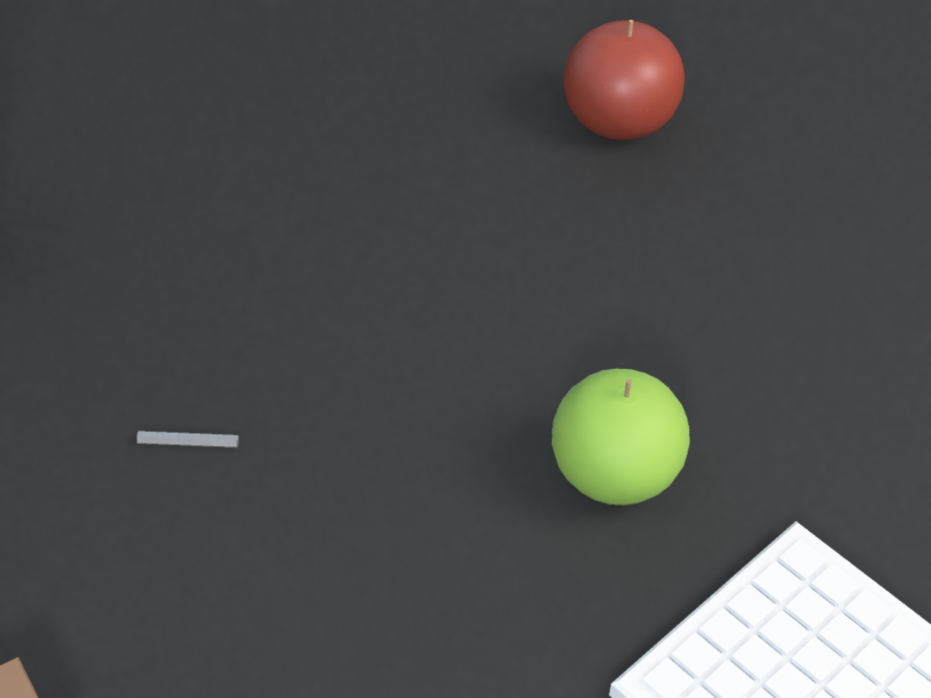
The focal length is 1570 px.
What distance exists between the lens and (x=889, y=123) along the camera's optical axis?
3.196ft

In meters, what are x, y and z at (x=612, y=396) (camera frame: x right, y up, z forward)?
(0.069, -0.023, 0.740)

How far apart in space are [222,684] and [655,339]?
30.1cm

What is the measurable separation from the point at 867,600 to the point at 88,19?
2.047 ft

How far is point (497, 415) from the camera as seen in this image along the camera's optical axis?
2.655 feet

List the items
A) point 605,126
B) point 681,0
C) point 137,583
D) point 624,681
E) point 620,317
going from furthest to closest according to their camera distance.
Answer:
point 681,0
point 605,126
point 620,317
point 137,583
point 624,681

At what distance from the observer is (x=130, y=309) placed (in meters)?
0.85

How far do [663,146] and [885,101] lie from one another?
0.498 feet

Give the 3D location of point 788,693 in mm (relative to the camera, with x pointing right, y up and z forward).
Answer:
(141, -150, 686)

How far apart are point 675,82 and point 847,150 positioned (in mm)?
120

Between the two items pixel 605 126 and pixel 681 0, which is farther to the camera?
pixel 681 0

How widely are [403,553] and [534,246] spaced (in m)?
0.22

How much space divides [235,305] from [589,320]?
19.4 cm

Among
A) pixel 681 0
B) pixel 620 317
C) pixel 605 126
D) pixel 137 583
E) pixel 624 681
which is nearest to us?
pixel 624 681

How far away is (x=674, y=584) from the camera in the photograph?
742mm

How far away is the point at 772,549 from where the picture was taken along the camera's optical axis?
29.15 inches

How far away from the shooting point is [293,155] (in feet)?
3.09

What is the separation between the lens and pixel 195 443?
2.584ft

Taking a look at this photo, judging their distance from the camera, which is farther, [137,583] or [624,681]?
[137,583]

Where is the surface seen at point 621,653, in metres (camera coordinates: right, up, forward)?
(0.071, -0.139, 0.717)

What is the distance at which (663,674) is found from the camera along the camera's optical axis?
0.69m

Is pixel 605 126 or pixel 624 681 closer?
pixel 624 681

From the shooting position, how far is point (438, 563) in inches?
29.42
